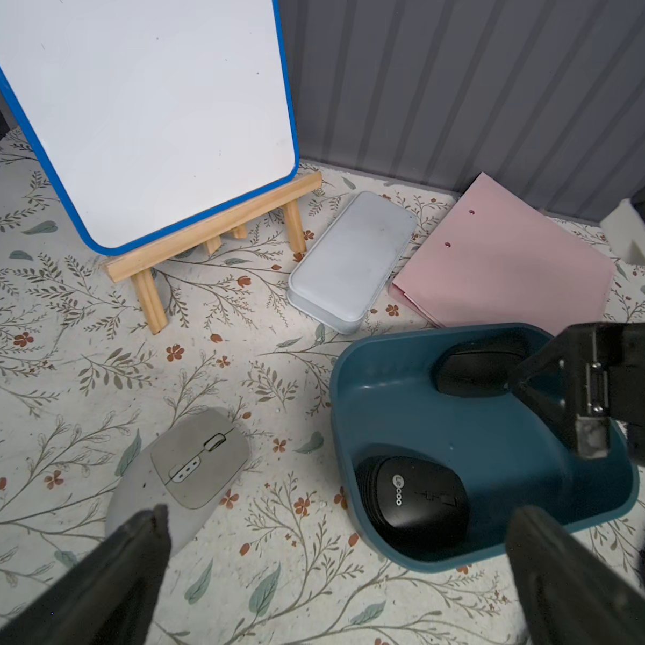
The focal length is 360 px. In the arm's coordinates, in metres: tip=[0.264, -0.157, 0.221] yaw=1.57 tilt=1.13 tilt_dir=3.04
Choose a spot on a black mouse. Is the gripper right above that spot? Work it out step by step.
Black mouse: at (414, 493)
Where the gripper would land: (275, 583)
Offset right in the image ≈ 0.099 m
Offset up in the image ≈ 0.052 m
Image right, in the arm's axes = (cos(yaw), sin(yaw)) = (cos(1.57), sin(1.57)) = (0.001, 1.000)
Image up, in the arm's axes = (-sin(yaw), cos(yaw)) = (-1.000, 0.001)
Move = offset right × image right + offset up × image up = 0.099 × (0.001, 1.000) + 0.052 × (-1.000, 0.001) = (-0.052, 0.099) m
Goal = tip + move = (0.264, -0.157) + (-0.052, 0.099) = (0.212, -0.058) m
Length of the move = √((-0.052)² + 0.099²) = 0.112 m
Lined up (within 0.02 m)? 0.112 ≥ 0.02, so no
